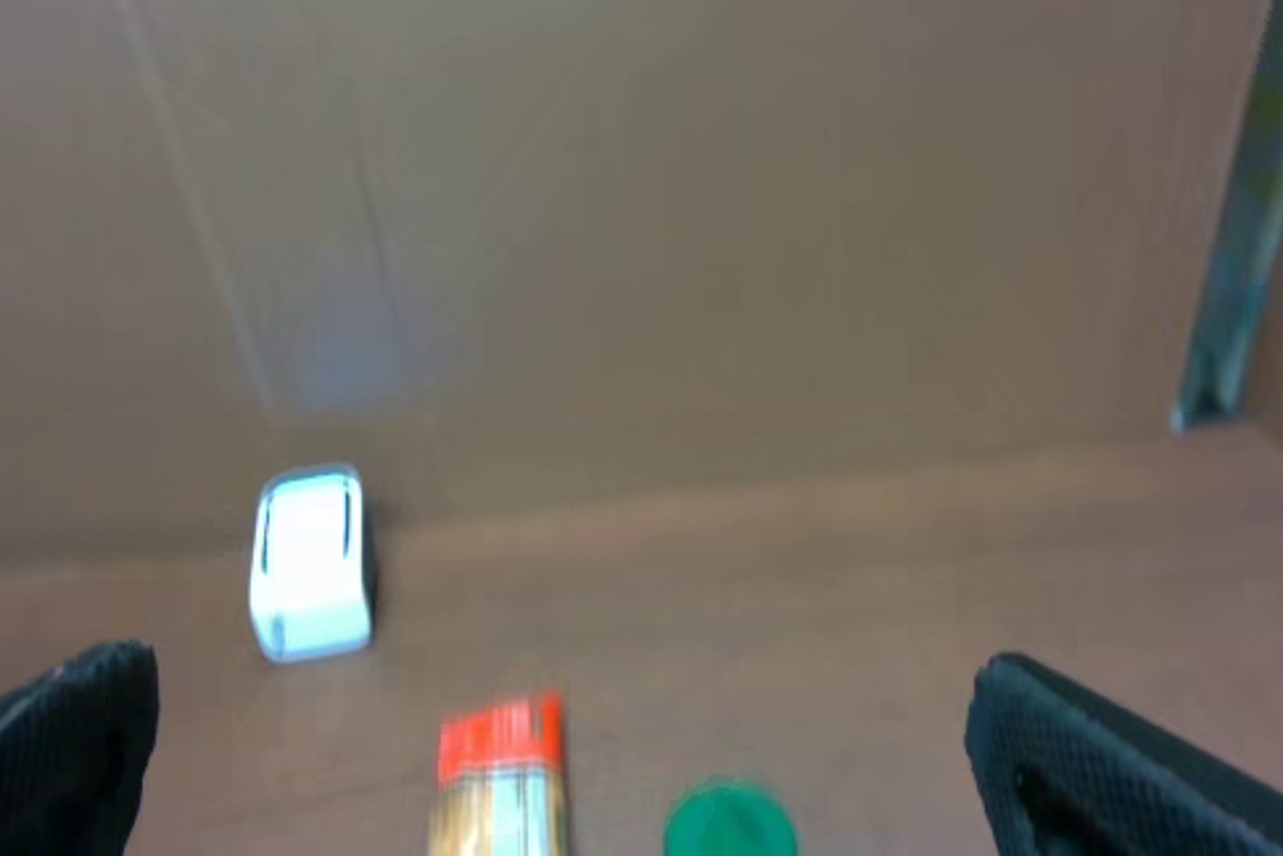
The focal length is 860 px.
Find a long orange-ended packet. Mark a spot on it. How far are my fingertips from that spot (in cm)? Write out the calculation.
Where the fingertips would meet: at (560, 692), depth ≈ 9.5 cm
Long orange-ended packet: at (497, 817), depth ≈ 50.5 cm
Forward = object depth - fingertip depth = 50.5 - 9.5 = 41.0 cm
Right of the fingertips ≈ -3.8 cm
Down from the fingertips ≈ 22.6 cm
Distance = √(forward² + right² + down²) = √(41.0² + (-3.8)² + 22.6²) = 47.0 cm
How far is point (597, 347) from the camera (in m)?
0.73
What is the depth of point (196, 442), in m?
0.79
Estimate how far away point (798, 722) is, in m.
0.57
